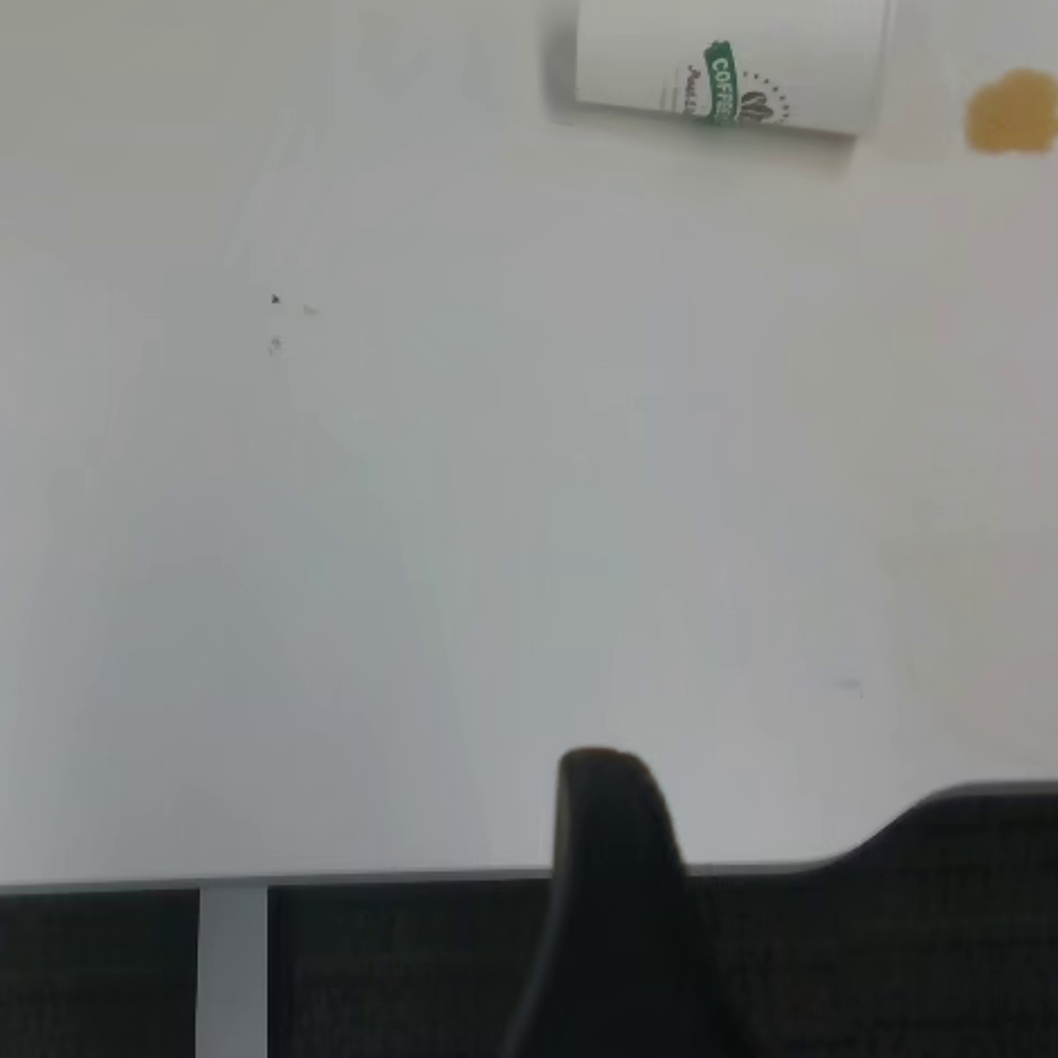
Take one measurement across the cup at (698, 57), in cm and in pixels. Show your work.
True size ≈ 11.8 cm
Opposite edges: (578, 57), (881, 57)
Size in the image = 881 - 578 = 303 px
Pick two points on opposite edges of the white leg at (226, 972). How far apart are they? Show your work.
True size ≈ 6.7 cm
Opposite edges: (198, 972), (266, 972)
Size in the image = 266 - 198 = 68 px
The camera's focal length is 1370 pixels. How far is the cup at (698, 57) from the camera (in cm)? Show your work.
Distance from the camera = focal length · true size / size in the image = 1370 · 11.8 / 303 = 53.4 cm
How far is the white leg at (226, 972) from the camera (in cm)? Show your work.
Distance from the camera = focal length · true size / size in the image = 1370 · 6.7 / 68 = 135.0 cm
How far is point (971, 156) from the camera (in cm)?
58.4
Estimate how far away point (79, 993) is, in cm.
137.0
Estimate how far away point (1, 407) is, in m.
0.547
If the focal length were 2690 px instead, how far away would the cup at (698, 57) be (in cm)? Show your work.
Distance from the camera = focal length · true size / size in the image = 2690 · 11.8 / 303 = 104.8 cm
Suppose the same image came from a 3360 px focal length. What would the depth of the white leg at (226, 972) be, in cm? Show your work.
Distance from the camera = focal length · true size / size in the image = 3360 · 6.7 / 68 = 331.1 cm
